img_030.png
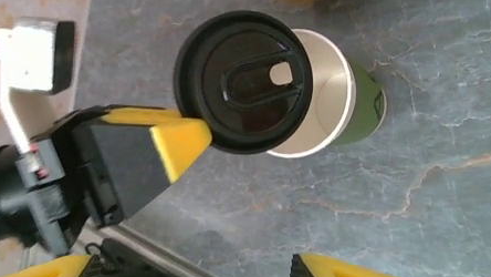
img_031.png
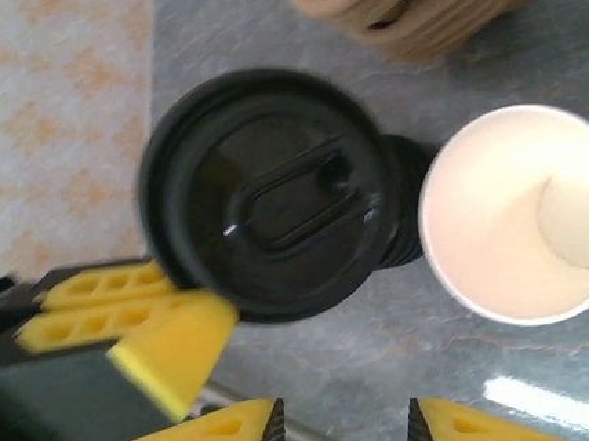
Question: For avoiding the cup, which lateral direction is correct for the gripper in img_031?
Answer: left

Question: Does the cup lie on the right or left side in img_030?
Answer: right

